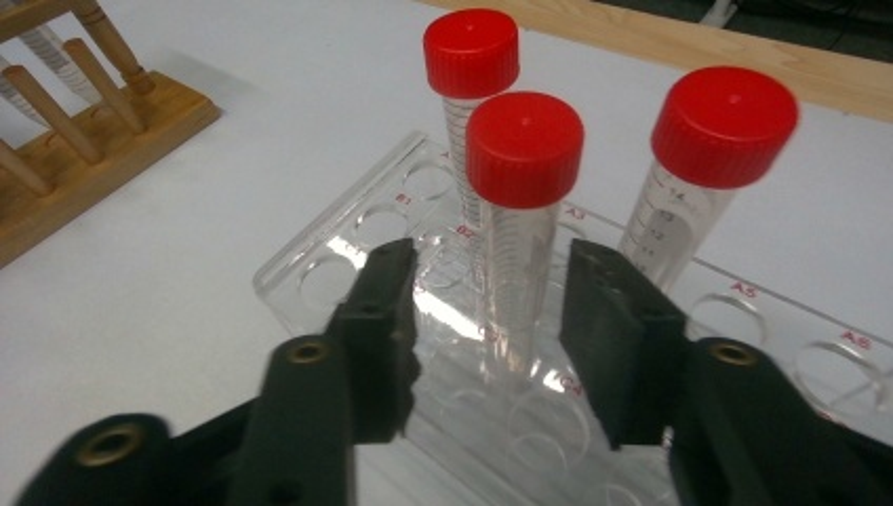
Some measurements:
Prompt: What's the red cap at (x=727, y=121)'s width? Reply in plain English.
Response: Width-wise, the red cap at (x=727, y=121) comes in at 1.9 centimetres.

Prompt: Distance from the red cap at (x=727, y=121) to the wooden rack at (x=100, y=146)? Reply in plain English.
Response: The segment joining the wooden rack at (x=100, y=146) and the red cap at (x=727, y=121) has a length of 32.2 centimetres.

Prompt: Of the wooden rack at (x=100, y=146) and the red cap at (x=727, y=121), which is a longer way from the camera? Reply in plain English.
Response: Between the wooden rack at (x=100, y=146) and the red cap at (x=727, y=121), the more distant from the lens is the wooden rack.

